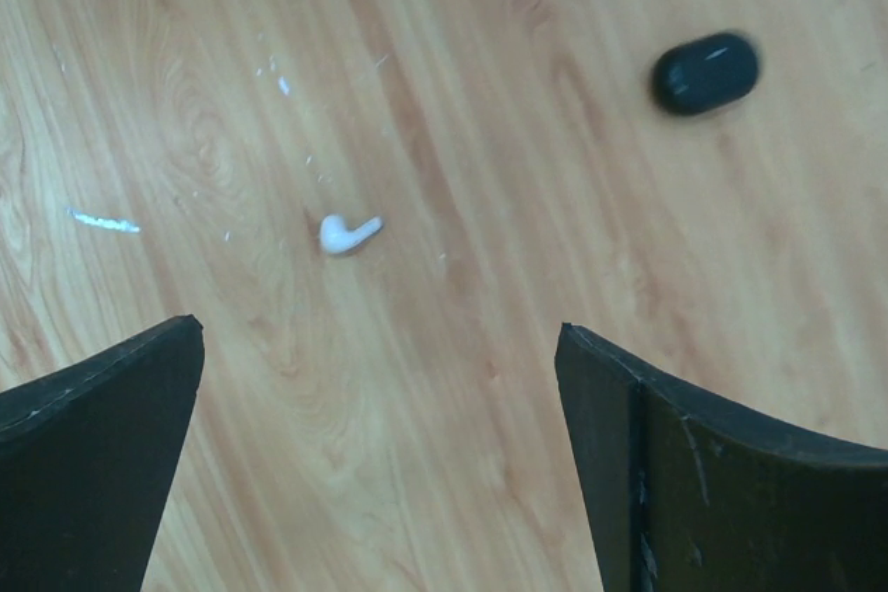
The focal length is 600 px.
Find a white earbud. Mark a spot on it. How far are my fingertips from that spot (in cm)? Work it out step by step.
Where the fingertips would meet: at (376, 336), depth: about 14.9 cm
White earbud: at (338, 239), depth: about 28.4 cm
Forward = object depth - fingertip depth = 28.4 - 14.9 = 13.5 cm
Right of the fingertips: about -2.3 cm
Down from the fingertips: about -2.9 cm
Distance = sqrt(forward^2 + right^2 + down^2) = sqrt(13.5^2 + (-2.3)^2 + (-2.9)^2) = 14.0 cm
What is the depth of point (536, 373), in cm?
31.6
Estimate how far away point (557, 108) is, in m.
0.327
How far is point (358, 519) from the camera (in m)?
0.293
